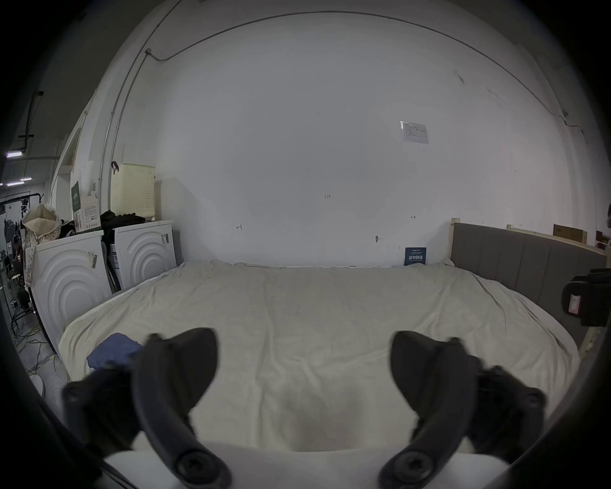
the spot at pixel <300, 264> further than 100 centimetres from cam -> Yep
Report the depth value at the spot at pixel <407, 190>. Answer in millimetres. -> Roughly 1082 millimetres.
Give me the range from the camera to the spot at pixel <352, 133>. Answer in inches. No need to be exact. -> 42 inches or so.
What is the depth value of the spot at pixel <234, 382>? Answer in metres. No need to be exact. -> Depth: 0.30 metres.
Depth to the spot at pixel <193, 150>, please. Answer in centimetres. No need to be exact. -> Approximately 120 centimetres.
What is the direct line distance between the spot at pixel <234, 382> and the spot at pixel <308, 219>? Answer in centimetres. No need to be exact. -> They're about 103 centimetres apart.
